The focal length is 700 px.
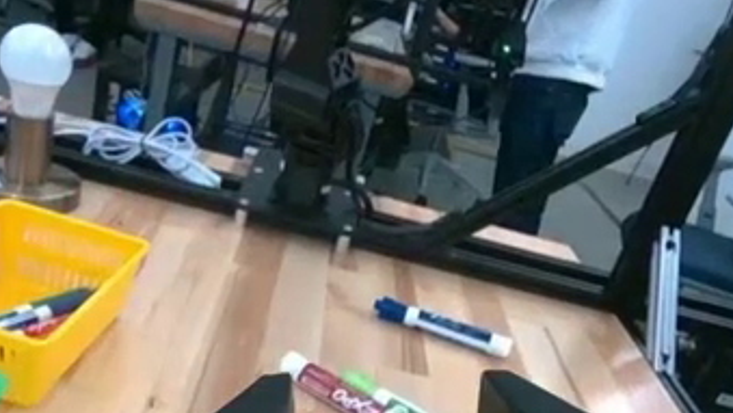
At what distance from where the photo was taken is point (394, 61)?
2058 millimetres

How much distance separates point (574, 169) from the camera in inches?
27.94

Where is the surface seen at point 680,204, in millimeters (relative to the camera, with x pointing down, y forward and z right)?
(0, 720, 312)

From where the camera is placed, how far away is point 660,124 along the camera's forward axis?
693 millimetres

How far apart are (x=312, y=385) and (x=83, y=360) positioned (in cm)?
15.2

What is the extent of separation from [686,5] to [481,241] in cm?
382.9

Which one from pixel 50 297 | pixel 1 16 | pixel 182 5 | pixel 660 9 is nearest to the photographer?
pixel 50 297

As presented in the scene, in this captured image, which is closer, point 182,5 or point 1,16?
point 182,5

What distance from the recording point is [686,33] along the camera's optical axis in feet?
13.451

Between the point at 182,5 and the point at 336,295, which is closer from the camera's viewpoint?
the point at 336,295

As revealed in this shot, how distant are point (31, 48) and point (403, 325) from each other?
0.387m

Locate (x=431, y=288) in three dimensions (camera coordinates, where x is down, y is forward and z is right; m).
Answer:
(0.082, 0.688, 0.063)

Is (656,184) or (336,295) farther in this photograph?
(656,184)

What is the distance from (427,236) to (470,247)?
0.195 feet

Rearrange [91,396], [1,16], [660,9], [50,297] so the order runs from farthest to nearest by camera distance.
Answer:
[1,16] > [660,9] > [50,297] > [91,396]

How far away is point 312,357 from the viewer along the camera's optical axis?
51.5 cm

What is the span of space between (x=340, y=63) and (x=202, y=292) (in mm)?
246

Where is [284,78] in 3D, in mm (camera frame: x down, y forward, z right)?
(-115, 657, -76)

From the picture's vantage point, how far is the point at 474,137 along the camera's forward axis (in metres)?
3.673

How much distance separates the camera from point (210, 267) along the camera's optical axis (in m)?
0.605

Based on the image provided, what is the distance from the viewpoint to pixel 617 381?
61.7 centimetres

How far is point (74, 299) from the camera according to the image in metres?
0.468

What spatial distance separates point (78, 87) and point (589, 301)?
351.2 centimetres
